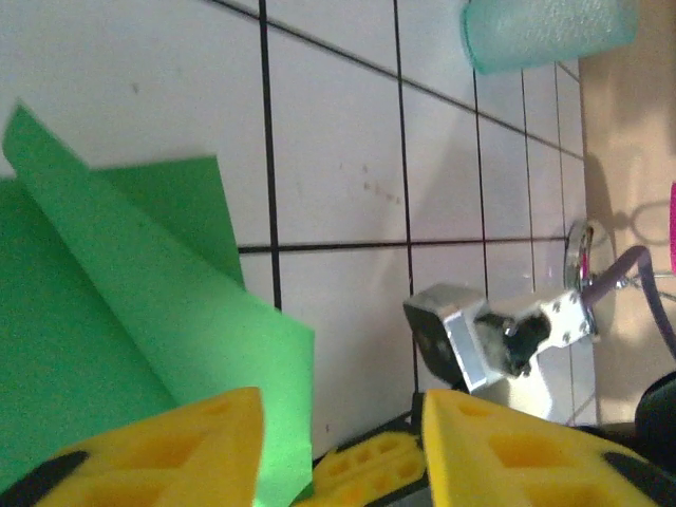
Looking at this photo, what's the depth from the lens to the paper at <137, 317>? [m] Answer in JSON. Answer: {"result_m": 0.135}
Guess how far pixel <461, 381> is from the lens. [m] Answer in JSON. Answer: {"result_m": 0.174}
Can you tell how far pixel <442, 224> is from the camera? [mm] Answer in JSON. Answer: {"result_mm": 280}
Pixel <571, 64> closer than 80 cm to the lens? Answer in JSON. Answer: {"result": true}
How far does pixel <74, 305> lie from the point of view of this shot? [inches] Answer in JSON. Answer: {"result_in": 5.0}
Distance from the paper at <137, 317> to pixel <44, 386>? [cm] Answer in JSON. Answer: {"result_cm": 3.1}
